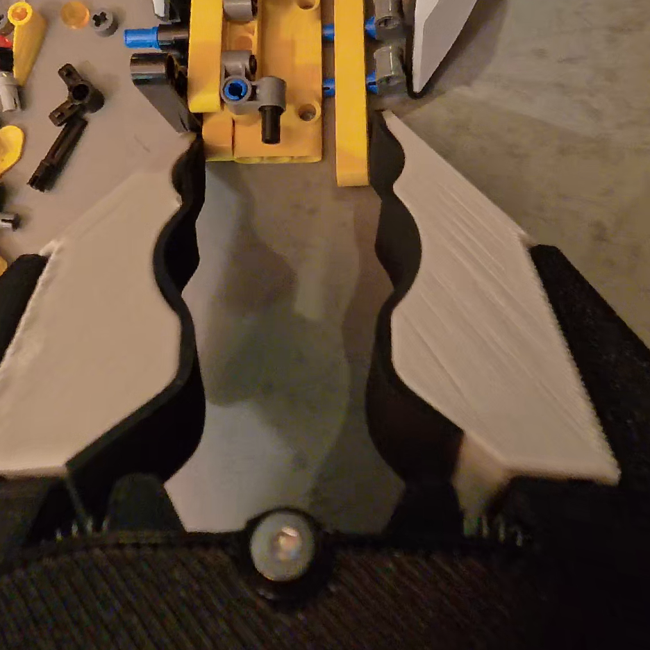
Please identify which of the point at (530, 12) and the point at (23, 455) is nearest the camera.
The point at (23, 455)

Please identify which of the point at (316, 389) and the point at (412, 21) is nearest the camera.
The point at (412, 21)

Please identify which of the point at (215, 196) and the point at (557, 328) is nearest the camera.
The point at (557, 328)

How far off is the point at (478, 47) from whoever took this picture?
14.4 cm

